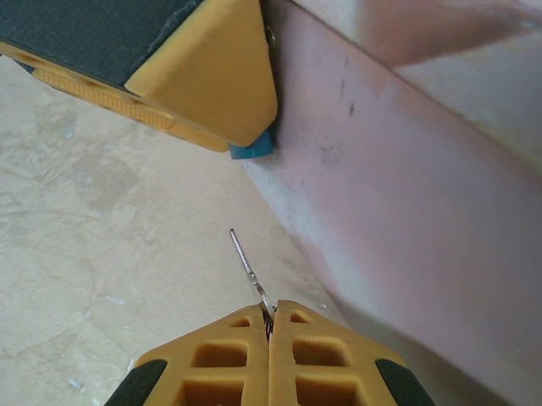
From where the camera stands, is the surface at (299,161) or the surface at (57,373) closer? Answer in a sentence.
The surface at (299,161) is in front.

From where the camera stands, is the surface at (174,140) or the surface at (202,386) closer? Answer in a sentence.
The surface at (202,386) is in front.

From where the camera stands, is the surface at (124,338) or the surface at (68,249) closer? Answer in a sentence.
The surface at (124,338) is in front.

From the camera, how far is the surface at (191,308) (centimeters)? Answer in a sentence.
I'd say 19.1 centimetres.

